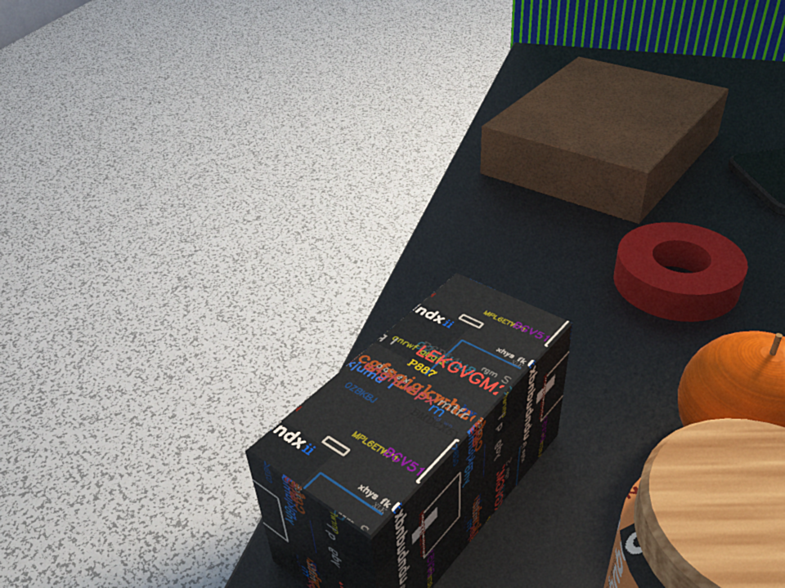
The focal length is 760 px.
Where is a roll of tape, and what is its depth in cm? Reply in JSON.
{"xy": [676, 287], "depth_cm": 41.1}
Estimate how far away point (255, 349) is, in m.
1.415
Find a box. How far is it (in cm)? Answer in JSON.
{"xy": [413, 442], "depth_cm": 26.9}
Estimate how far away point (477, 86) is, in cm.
228.3
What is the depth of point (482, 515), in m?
0.316
